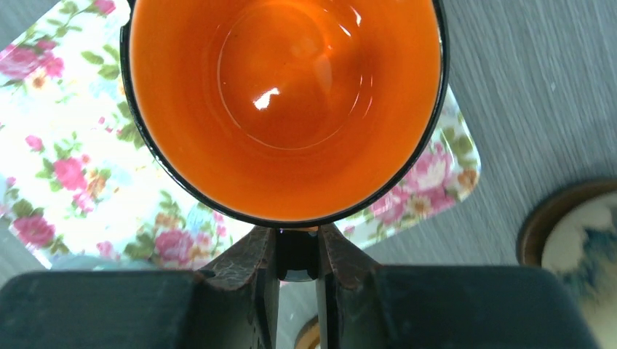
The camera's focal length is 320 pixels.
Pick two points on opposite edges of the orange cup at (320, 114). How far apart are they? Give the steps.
Real span ≈ 8.5 cm
Endpoints: (133, 114), (438, 114)
Span in the image = 438 - 133 = 305 px
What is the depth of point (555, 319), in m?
0.03
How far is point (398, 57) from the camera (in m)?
0.11
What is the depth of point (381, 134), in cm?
11.3
